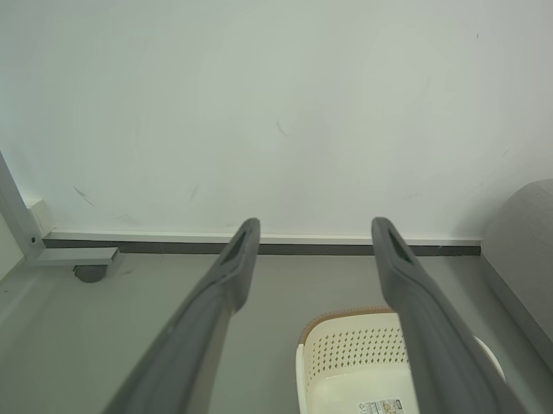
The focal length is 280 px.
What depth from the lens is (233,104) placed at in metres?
0.577

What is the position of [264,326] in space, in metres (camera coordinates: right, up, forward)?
(-0.026, -0.255, 0.619)

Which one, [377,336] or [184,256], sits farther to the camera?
[184,256]

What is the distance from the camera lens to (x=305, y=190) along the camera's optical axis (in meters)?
0.698

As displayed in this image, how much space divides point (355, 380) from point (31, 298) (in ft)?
2.307

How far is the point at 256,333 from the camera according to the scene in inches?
23.82

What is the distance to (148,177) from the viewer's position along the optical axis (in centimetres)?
66.6

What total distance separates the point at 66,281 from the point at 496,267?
1.007m

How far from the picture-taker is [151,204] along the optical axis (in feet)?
2.323

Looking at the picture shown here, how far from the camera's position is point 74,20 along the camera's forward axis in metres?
0.494

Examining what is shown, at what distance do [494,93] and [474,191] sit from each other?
0.864 feet

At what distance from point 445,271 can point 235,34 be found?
781 millimetres

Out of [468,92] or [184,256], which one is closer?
[468,92]

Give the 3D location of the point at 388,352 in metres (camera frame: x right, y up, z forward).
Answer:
(0.211, -0.277, 0.521)

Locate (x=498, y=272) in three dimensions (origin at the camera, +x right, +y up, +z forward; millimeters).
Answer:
(514, -154, 600)

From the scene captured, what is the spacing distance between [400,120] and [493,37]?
24.0 centimetres

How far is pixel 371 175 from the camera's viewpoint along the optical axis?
0.675 metres

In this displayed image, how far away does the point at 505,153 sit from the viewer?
2.107 ft

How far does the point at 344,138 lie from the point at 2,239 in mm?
710

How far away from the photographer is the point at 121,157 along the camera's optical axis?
0.638 metres
